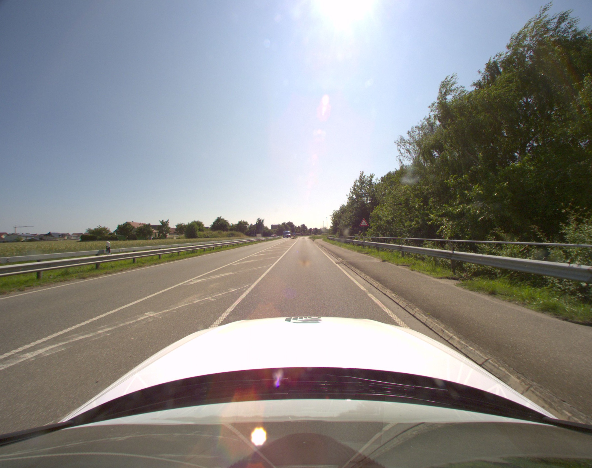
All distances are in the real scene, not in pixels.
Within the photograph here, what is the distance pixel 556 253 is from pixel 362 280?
4.61m

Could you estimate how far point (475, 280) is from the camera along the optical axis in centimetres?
598

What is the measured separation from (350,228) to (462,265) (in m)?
20.2

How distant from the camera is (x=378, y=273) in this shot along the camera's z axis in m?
7.83

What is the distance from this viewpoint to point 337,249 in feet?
68.6

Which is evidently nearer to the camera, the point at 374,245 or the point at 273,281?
the point at 273,281

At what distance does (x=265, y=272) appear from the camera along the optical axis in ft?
29.6

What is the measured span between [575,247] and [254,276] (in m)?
8.23

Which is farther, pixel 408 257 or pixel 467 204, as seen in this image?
pixel 408 257

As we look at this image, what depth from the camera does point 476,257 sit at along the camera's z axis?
262 inches

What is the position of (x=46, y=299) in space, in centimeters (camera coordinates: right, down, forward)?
(-610, 159, 534)

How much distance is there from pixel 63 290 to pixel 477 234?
1474 centimetres

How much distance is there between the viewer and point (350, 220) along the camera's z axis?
101ft

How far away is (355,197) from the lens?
3259 centimetres

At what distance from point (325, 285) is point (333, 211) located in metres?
44.7

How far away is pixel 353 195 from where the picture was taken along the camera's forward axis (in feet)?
117

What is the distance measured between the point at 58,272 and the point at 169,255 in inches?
226

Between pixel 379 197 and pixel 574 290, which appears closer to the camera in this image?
pixel 574 290

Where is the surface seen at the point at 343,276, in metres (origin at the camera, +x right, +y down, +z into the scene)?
(1.55, 1.55, 7.93)

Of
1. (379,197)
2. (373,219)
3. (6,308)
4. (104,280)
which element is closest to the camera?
(6,308)

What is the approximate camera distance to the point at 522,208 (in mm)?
7983

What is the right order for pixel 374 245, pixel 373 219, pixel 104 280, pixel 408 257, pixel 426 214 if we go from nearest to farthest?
pixel 104 280
pixel 408 257
pixel 426 214
pixel 374 245
pixel 373 219

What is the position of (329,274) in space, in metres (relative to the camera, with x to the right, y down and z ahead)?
(1.10, 1.57, 8.34)
